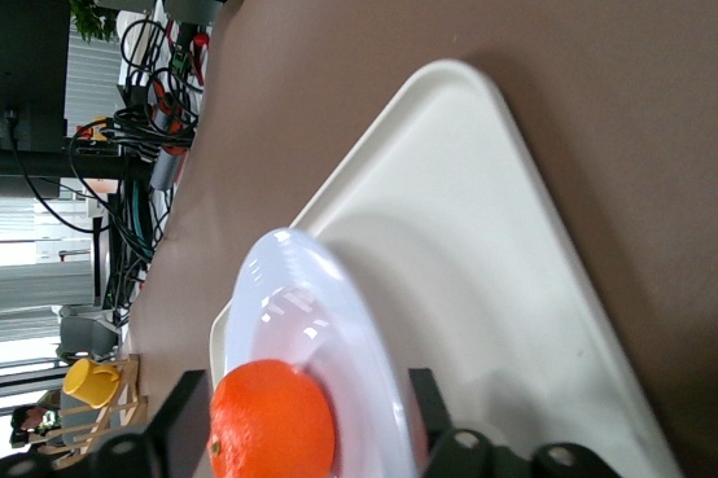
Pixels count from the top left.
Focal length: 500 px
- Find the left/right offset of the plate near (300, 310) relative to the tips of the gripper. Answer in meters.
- About 0.011 m to the left, I think.
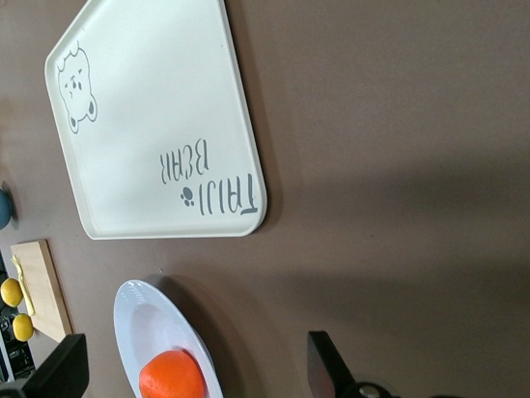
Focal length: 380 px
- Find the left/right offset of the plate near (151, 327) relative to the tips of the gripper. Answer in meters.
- About 0.075 m to the left, I think.
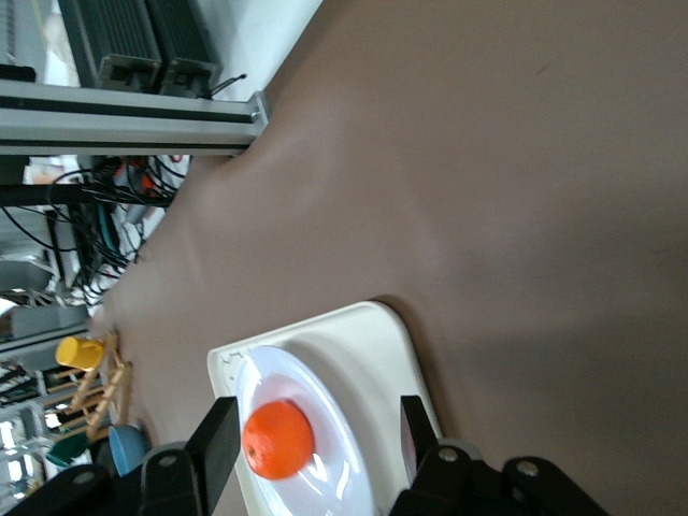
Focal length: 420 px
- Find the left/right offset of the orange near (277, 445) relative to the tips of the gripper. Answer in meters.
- About 0.054 m to the left, I think.
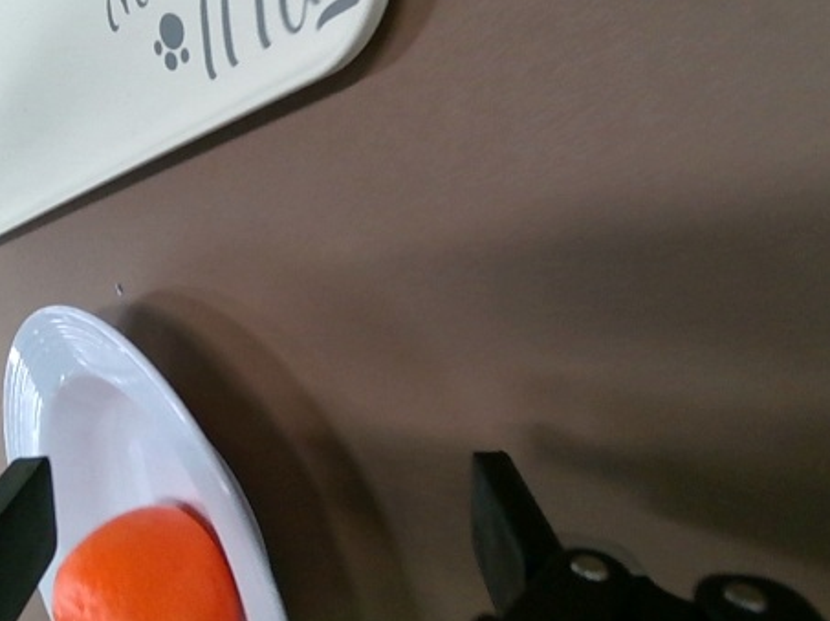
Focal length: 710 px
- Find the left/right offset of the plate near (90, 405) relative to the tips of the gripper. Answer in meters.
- About 0.085 m to the left, I think.
